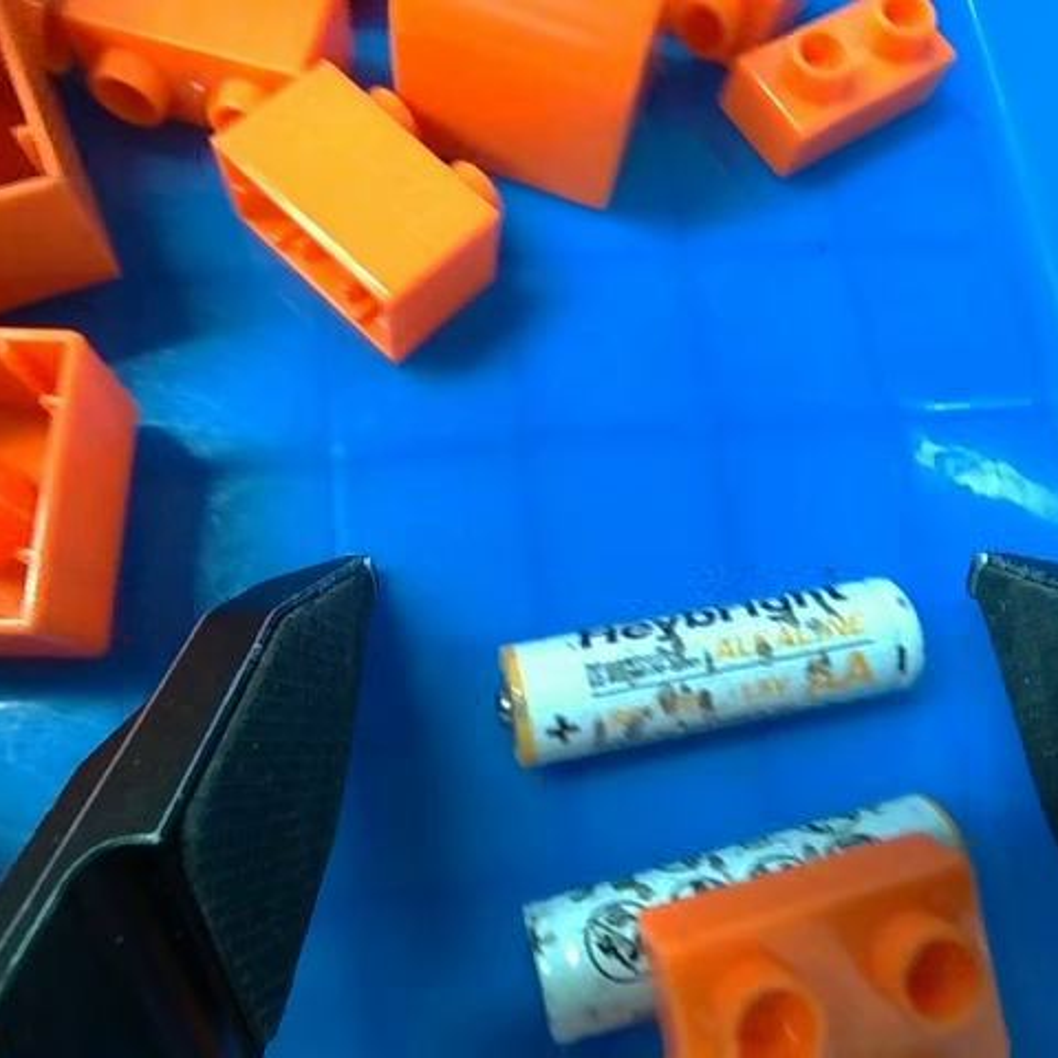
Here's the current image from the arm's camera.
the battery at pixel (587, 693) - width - 1.3 cm
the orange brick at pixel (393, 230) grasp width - 2.2 cm
